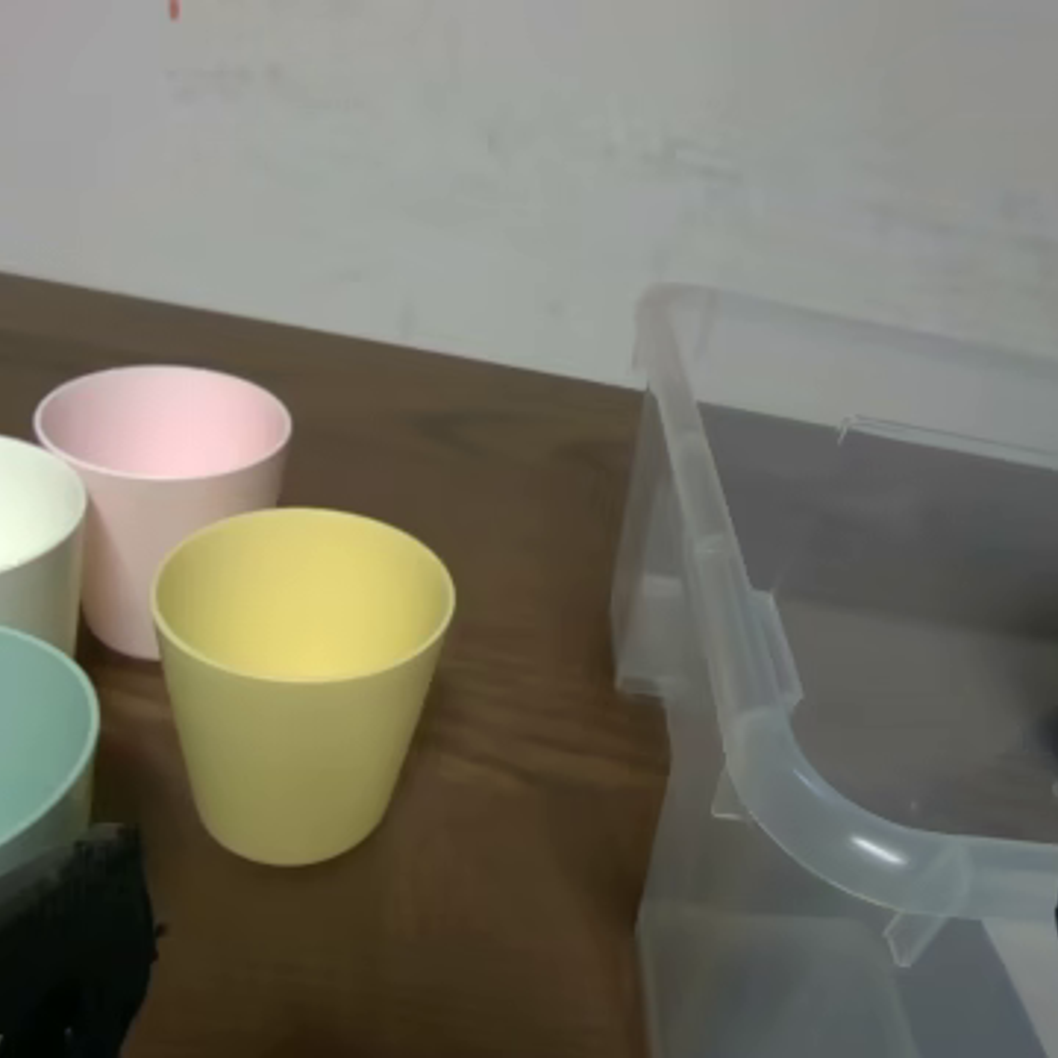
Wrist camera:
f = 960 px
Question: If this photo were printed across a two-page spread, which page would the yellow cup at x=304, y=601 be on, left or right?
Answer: left

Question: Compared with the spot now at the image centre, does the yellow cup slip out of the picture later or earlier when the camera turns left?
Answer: later

